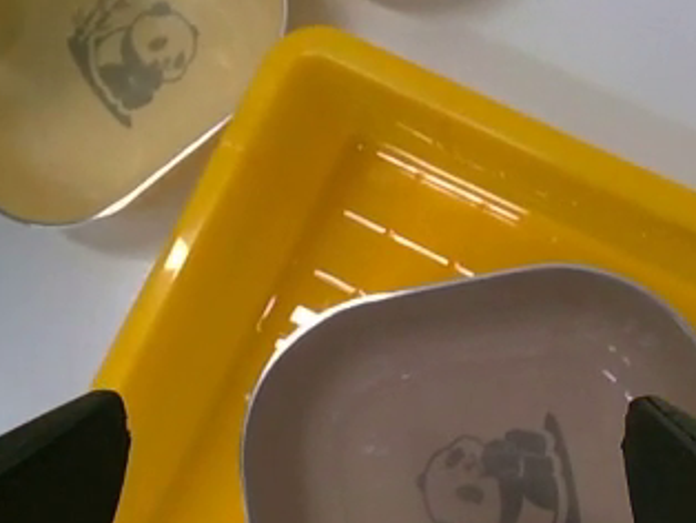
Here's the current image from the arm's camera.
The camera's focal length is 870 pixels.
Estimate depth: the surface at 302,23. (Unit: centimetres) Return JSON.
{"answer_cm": 35.3}
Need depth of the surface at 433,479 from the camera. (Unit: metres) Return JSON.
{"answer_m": 0.274}
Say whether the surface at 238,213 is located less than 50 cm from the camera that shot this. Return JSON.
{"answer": true}
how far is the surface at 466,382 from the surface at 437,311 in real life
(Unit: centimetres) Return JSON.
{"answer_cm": 2.8}
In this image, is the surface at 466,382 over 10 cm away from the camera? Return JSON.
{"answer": true}
